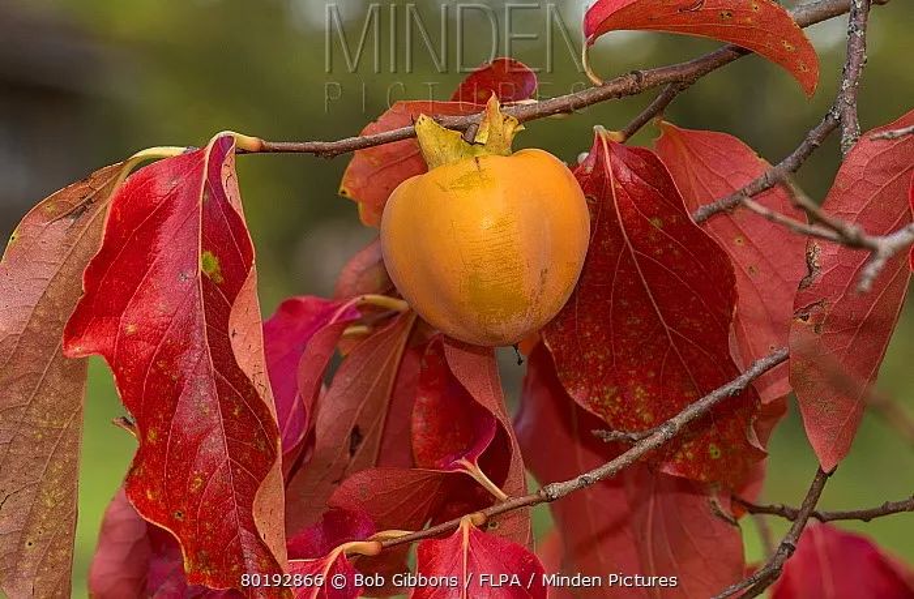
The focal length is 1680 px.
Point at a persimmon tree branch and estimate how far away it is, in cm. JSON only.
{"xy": [611, 465], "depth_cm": 52.0}
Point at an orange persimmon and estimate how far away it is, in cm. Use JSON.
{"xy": [486, 235], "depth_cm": 49.9}
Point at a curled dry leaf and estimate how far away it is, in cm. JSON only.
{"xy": [189, 363], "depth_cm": 50.2}
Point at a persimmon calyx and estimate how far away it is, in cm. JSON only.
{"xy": [458, 146], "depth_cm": 52.3}
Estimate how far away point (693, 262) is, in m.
0.557
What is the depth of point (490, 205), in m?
0.499
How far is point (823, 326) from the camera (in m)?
0.512
